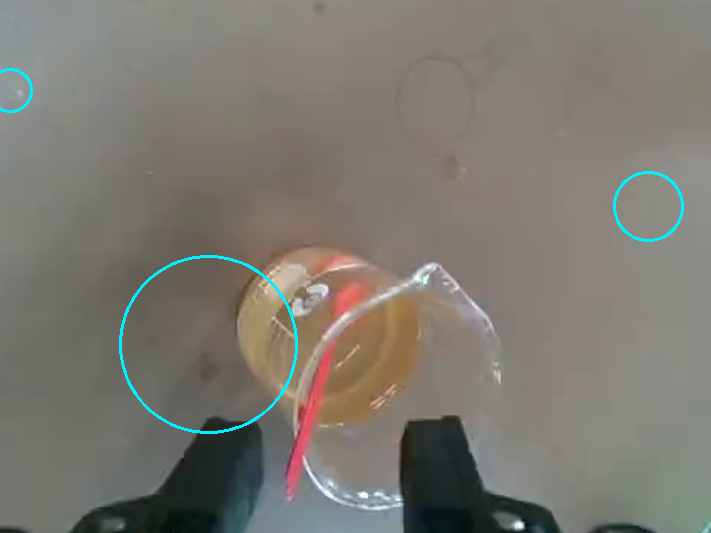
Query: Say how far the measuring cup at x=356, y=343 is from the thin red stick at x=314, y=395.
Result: 7.0 centimeters.
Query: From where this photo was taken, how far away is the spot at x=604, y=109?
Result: 32.0 centimeters.
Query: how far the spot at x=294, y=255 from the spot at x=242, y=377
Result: 6.2 centimeters.
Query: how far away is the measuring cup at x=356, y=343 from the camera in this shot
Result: 25.4 centimeters.
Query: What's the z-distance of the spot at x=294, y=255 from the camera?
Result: 25.9 centimeters.
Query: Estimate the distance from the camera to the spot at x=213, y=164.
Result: 24.4 centimeters.
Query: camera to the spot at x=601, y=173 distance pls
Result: 32.9 centimeters.
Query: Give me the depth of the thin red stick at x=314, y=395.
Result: 18.5 centimeters.
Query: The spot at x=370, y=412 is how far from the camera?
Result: 24.4 centimeters.
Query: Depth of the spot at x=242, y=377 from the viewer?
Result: 27.1 centimeters.
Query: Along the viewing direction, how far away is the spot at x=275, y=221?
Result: 26.0 centimeters.
